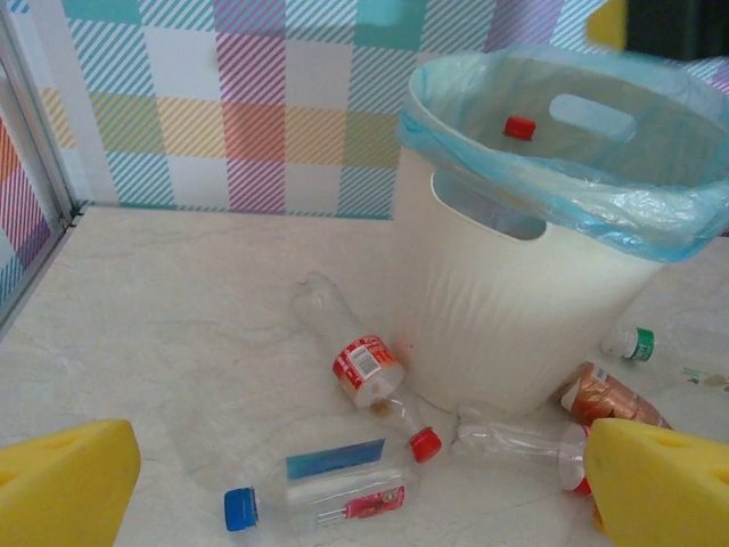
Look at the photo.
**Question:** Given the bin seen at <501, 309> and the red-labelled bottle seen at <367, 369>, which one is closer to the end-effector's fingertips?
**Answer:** The bin

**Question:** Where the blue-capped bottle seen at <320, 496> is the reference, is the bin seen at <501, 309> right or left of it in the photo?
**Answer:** Right

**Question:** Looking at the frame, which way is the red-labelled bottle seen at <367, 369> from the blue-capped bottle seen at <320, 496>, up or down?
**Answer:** Up

